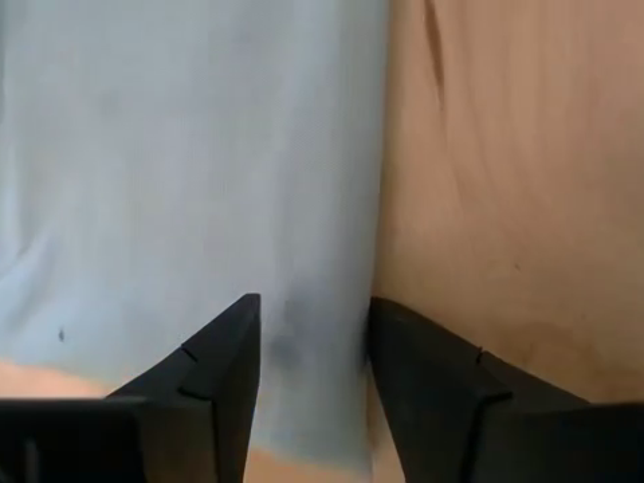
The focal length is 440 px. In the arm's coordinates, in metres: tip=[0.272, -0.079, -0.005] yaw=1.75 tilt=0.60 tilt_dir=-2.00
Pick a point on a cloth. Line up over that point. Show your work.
Cloth: pixel (169, 121)
Where the gripper would land: (316, 321)
Gap right in the picture ≈ -0.045 m
Gap up in the picture ≈ 0.056 m
Picture right, in the arm's axes = (cos(yaw), sin(yaw)) = (cos(1.75), sin(1.75)) = (-0.178, 0.984)
Picture up, in the arm's axes = (-sin(yaw), cos(yaw)) = (-0.984, -0.178)
Move = gap right × picture right + gap up × picture up = -0.045 × (-0.178, 0.984) + 0.056 × (-0.984, -0.178) = (-0.047, -0.054) m
New position = tip + move = (0.272, -0.079) + (-0.047, -0.054) = (0.225, -0.133) m
Distance to move = √((-0.047)² + (-0.054)²) = 0.072 m
Lined up already (within 0.02 m)? 0.072 ≥ 0.02, so no
